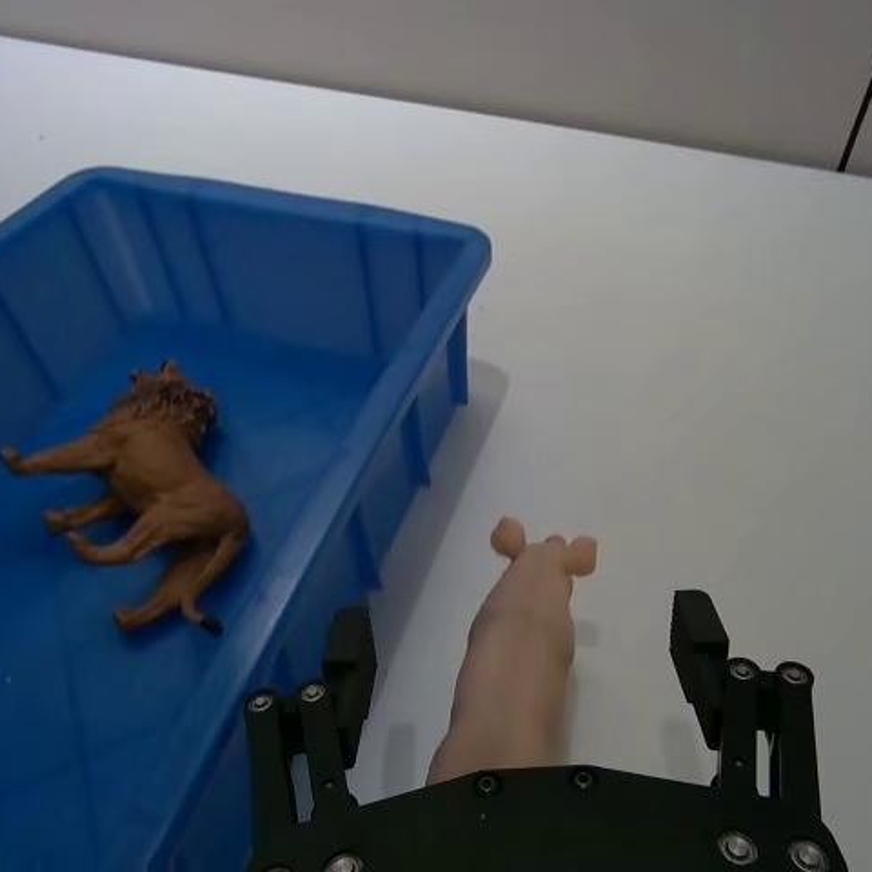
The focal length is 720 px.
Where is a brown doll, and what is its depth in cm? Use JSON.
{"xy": [149, 491], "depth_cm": 24.1}
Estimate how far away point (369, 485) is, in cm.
21.4
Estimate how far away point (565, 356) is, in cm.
32.7
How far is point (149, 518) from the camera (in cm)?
23.6
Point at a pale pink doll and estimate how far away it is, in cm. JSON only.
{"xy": [522, 645], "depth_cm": 18.2}
